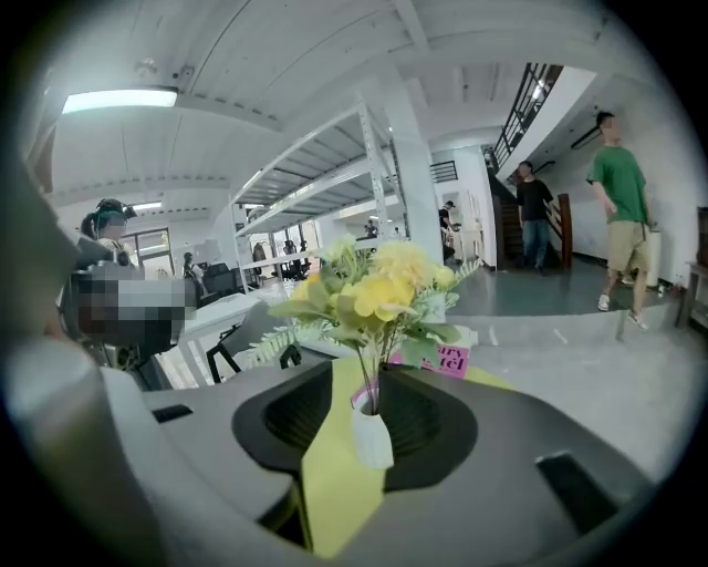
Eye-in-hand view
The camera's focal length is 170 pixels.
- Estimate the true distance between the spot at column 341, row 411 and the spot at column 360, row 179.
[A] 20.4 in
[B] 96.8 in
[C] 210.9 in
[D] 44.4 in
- D
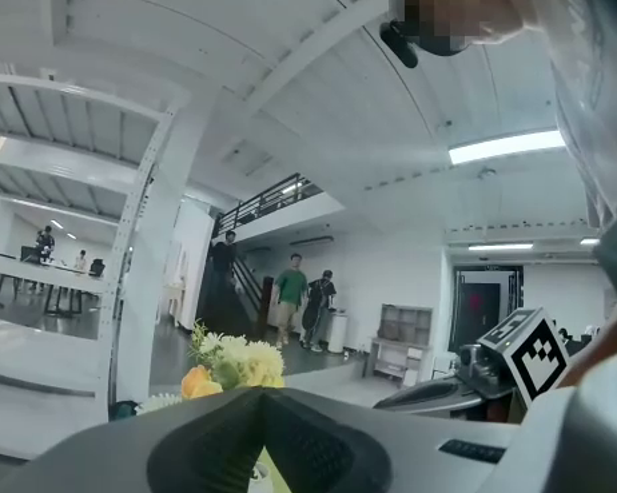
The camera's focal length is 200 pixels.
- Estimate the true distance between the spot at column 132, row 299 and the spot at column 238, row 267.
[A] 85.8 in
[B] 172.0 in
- B
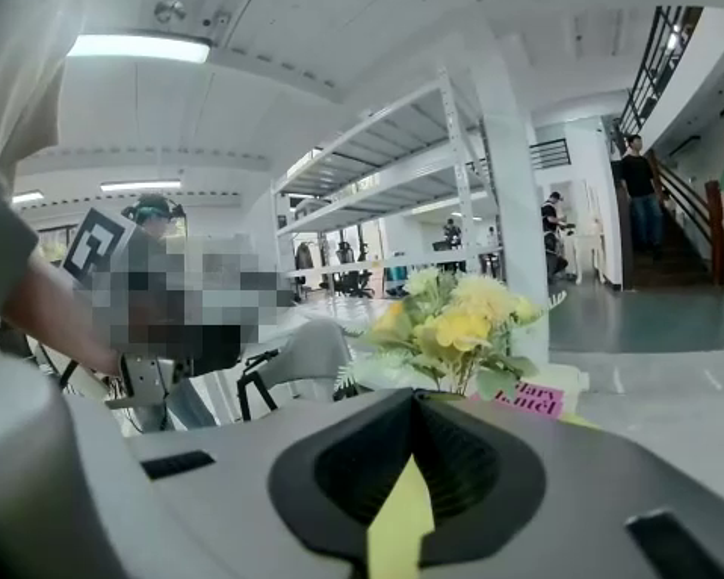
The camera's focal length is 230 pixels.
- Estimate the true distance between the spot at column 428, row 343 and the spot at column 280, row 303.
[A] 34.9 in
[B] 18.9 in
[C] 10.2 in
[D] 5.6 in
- D
